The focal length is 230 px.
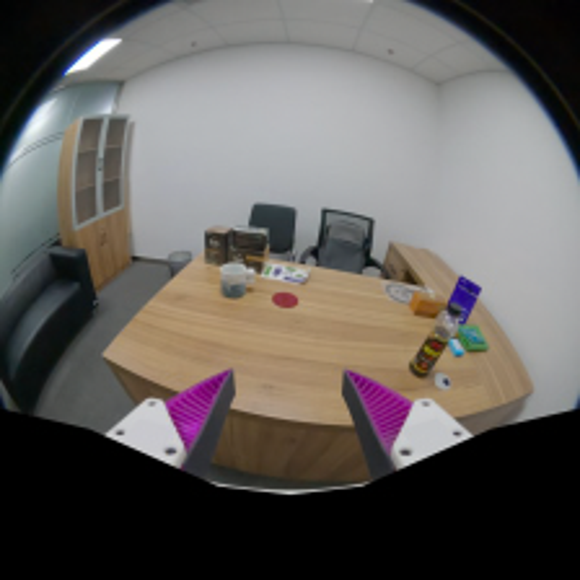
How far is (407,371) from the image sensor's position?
548 millimetres

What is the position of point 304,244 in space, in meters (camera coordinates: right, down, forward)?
(0.124, -0.429, 2.176)

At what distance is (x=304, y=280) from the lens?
2.985ft

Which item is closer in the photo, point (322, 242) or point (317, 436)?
point (317, 436)

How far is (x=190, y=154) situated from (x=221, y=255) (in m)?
1.652

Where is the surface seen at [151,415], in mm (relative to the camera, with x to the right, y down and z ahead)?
(-62, 56, 73)

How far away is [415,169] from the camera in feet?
5.469

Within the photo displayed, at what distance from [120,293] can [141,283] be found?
0.281 meters

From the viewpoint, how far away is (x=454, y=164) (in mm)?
1292

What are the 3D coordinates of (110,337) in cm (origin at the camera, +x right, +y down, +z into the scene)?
(-145.7, 39.5, 133.4)

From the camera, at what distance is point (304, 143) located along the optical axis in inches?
66.93

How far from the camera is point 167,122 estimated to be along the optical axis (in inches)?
62.53

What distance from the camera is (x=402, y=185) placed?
1767 millimetres

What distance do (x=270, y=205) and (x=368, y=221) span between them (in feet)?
2.659

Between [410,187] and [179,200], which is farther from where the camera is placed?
[179,200]

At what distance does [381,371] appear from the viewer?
0.547 meters

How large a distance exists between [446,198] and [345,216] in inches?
38.09

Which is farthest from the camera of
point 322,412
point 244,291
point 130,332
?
point 244,291

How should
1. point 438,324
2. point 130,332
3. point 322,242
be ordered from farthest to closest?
point 322,242 > point 130,332 > point 438,324

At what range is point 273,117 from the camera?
158.8 cm

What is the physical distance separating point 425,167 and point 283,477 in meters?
2.621

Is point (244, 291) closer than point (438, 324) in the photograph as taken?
No

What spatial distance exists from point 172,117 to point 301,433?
8.944ft
